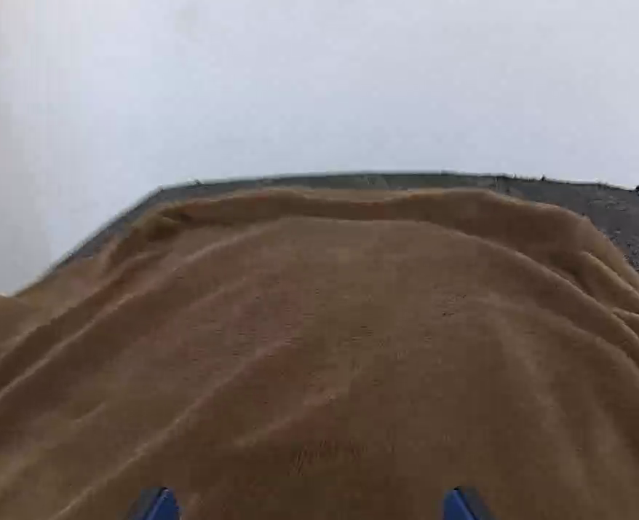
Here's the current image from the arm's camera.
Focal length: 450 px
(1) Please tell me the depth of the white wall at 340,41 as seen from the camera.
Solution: around 53.0 cm
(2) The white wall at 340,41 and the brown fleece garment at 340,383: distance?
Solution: around 45.8 cm
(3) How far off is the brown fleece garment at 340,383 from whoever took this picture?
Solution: around 24.0 cm
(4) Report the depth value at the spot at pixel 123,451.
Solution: around 22.2 cm
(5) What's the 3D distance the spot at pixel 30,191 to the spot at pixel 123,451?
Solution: around 69.3 cm
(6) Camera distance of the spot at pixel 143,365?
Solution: around 28.3 cm
